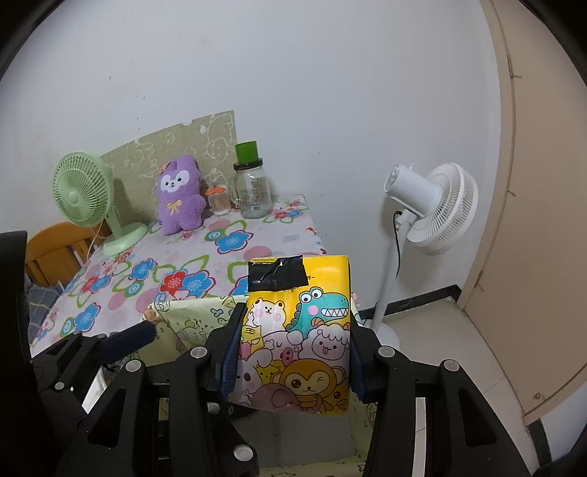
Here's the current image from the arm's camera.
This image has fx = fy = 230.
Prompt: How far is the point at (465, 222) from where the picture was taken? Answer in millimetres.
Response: about 443 millimetres

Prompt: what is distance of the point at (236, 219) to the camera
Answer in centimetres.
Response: about 58 centimetres

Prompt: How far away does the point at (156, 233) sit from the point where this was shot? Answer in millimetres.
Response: about 587 millimetres

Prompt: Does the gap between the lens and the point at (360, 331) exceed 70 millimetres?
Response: yes

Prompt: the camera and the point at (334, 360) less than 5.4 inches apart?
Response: yes

